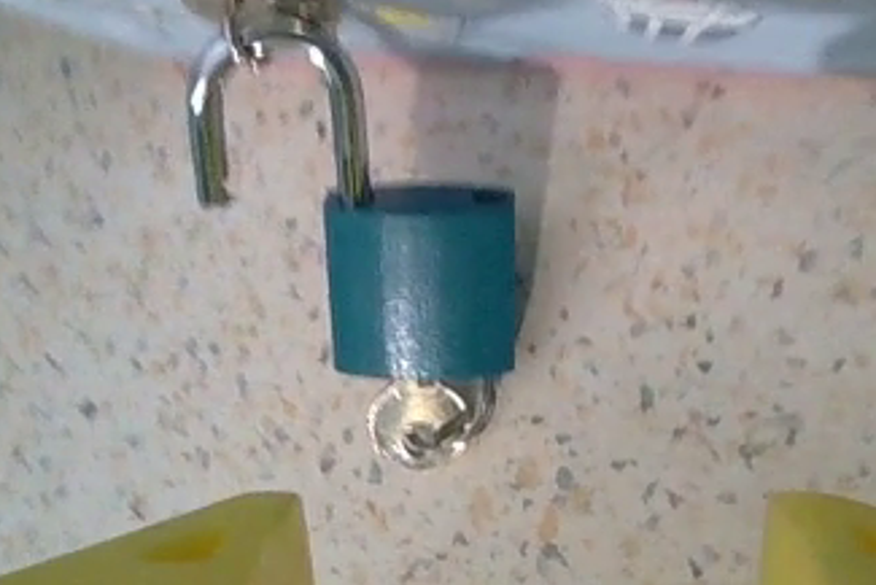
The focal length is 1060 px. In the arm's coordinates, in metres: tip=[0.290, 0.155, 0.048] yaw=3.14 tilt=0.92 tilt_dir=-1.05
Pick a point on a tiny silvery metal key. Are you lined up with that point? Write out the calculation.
Tiny silvery metal key: at (427, 421)
Spot straight below the gripper: (721, 526)
Error right in the image: about -0.042 m
Error up in the image: about 0.013 m
Image right, in the arm's axes = (cos(yaw), sin(yaw)) = (cos(3.14), sin(3.14)) = (-1.000, 0.002)
Image up, in the arm's axes = (-sin(yaw), cos(yaw)) = (-0.002, -1.000)
Move = error right * image right + error up * image up = -0.042 * (-1.000, 0.002) + 0.013 * (-0.002, -1.000) = (0.042, -0.013) m
Goal = tip + move = (0.290, 0.155) + (0.042, -0.013) = (0.332, 0.142) m
Length of the move = sqrt(0.042^2 + (-0.013)^2) = 0.044 m
Lined up (within 0.02 m)? 0.044 >= 0.02, so no
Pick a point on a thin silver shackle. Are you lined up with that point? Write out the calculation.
Thin silver shackle: at (351, 122)
Spot straight below the gripper: (721, 526)
Error right in the image: about -0.037 m
Error up in the image: about 0.050 m
Image right, in the arm's axes = (cos(yaw), sin(yaw)) = (cos(3.14), sin(3.14)) = (-1.000, 0.002)
Image up, in the arm's axes = (-sin(yaw), cos(yaw)) = (-0.002, -1.000)
Move = error right * image right + error up * image up = -0.037 * (-1.000, 0.002) + 0.050 * (-0.002, -1.000) = (0.037, -0.050) m
Goal = tip + move = (0.290, 0.155) + (0.037, -0.050) = (0.327, 0.105) m
Length of the move = sqrt(0.037^2 + (-0.050)^2) = 0.062 m
Lined up (within 0.02 m)? 0.062 >= 0.02, so no
